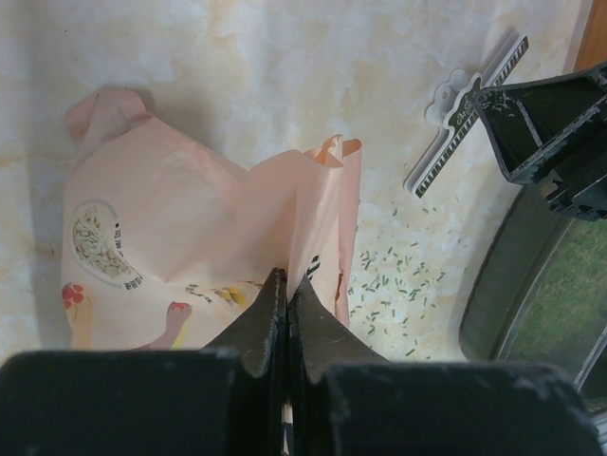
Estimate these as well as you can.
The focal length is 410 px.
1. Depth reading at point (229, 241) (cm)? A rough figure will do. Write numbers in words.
seventeen centimetres
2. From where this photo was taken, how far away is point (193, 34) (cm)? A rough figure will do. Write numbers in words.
twenty-three centimetres
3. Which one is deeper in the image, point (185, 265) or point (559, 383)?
point (185, 265)
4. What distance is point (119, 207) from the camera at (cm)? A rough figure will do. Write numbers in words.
twenty centimetres
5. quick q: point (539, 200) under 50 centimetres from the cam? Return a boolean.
true
